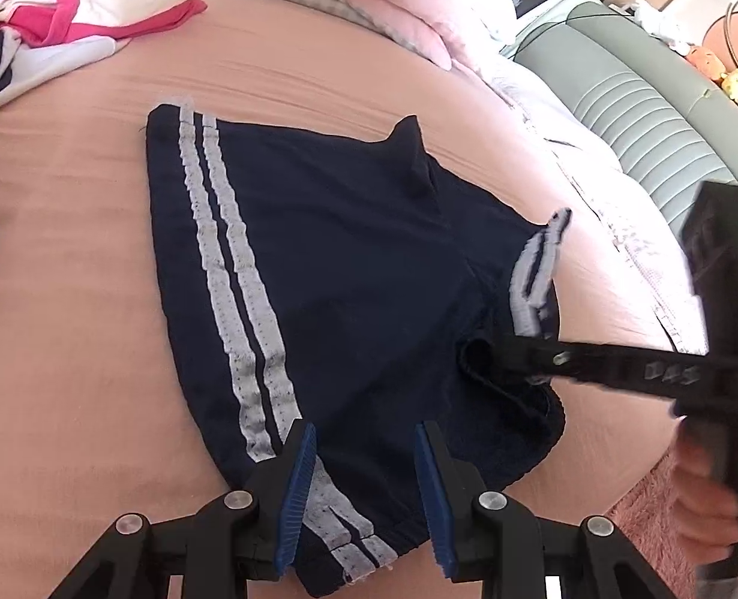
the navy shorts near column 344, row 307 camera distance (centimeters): 16.3
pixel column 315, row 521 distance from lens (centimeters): 10.9
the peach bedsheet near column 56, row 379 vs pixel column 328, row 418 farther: pixel column 328, row 418
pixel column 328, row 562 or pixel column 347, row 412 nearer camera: pixel column 328, row 562
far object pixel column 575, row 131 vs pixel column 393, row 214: pixel column 575, row 131
